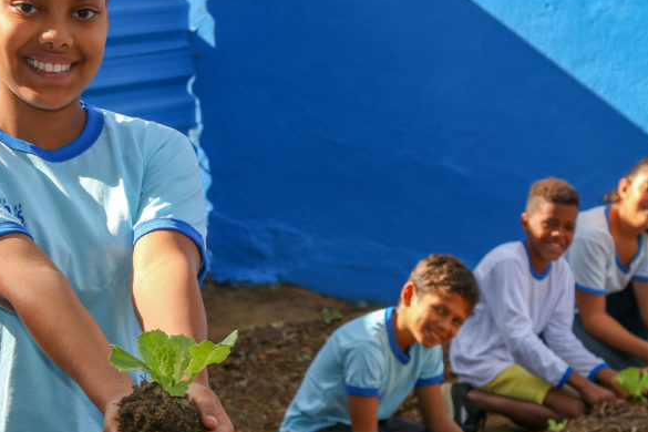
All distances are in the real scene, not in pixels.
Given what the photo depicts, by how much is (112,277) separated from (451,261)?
2604 mm

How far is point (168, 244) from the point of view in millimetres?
1672

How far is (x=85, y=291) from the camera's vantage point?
1677 mm

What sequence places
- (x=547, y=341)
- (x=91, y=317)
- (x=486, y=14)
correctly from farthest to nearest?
(x=486, y=14), (x=547, y=341), (x=91, y=317)

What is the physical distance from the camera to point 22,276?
152cm

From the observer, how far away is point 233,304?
6.96 meters

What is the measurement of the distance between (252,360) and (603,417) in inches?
73.9

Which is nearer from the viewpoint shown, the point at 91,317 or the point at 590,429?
the point at 91,317

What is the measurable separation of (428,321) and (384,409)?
544mm

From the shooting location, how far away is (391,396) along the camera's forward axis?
175 inches

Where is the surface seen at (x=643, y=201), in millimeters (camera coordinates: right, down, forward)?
(1509, -70, 5333)

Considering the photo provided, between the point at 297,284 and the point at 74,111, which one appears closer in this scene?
the point at 74,111

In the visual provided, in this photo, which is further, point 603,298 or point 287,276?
point 287,276

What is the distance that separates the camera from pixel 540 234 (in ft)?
16.6

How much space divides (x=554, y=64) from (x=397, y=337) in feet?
8.31

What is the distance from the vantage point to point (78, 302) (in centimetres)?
153

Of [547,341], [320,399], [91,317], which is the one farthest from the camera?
[547,341]

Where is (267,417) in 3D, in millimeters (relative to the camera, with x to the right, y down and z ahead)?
(-276, 983, 5358)

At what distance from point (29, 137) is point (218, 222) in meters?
5.61

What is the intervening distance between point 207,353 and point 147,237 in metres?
0.20

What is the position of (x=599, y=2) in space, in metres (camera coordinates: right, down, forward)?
(1.48, -1.15, 6.06)

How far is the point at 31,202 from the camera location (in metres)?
1.68

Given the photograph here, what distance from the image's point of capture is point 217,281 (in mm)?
7356
